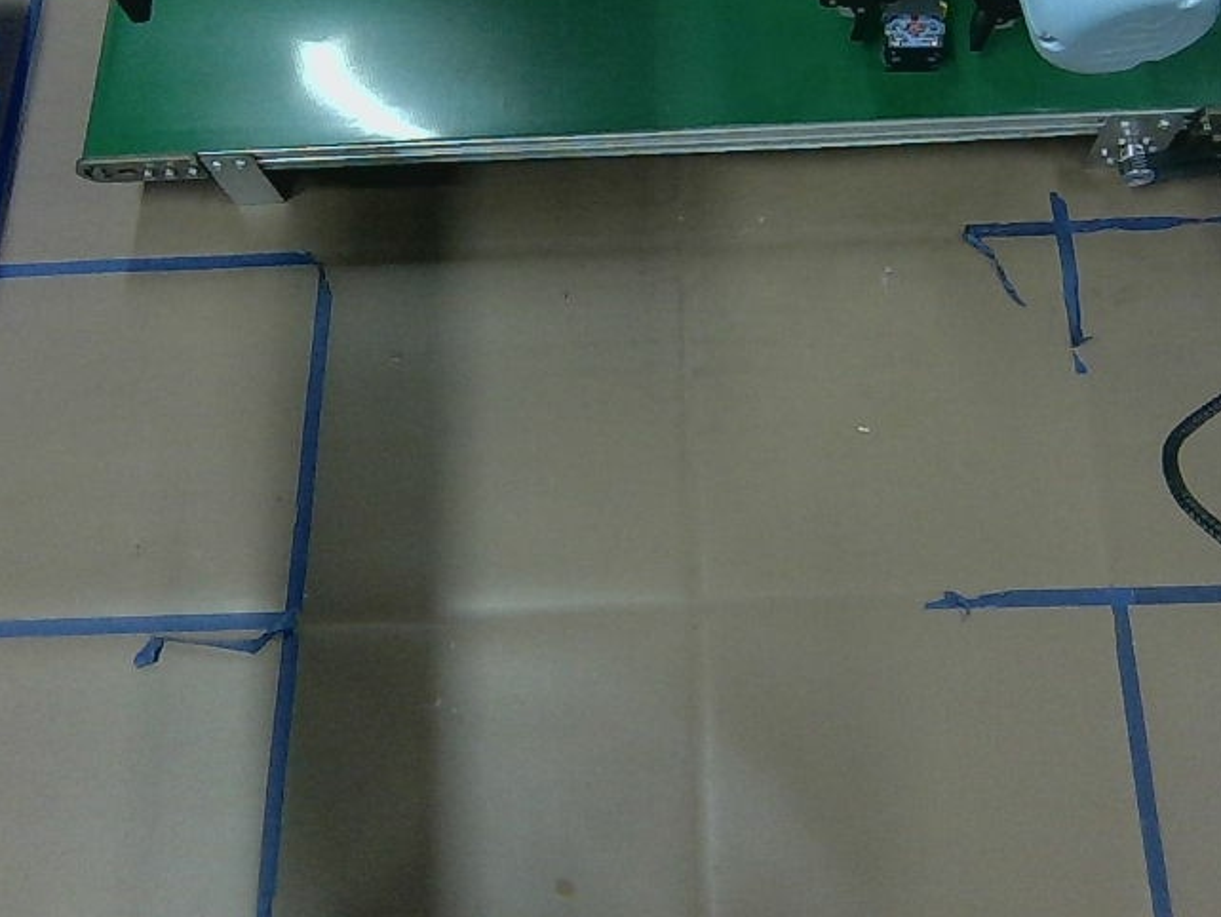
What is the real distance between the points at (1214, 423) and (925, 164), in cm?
24.6
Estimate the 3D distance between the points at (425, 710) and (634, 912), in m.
0.162
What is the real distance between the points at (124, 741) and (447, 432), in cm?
25.5
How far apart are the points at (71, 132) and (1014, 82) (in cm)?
65.1
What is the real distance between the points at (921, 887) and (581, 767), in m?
0.196
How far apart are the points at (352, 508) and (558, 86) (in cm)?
29.7
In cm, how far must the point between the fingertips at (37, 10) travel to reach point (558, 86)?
35.4
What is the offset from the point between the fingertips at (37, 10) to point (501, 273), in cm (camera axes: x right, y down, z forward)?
16.4, 11.5, 30.4
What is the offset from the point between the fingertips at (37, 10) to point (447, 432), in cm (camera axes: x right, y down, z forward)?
13.5, 21.6, 26.6
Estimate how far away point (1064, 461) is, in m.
0.810
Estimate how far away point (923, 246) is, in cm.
87.5
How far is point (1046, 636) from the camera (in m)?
0.770
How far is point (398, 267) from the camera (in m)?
0.890
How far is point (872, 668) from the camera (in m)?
0.767
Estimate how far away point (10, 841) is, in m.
0.752
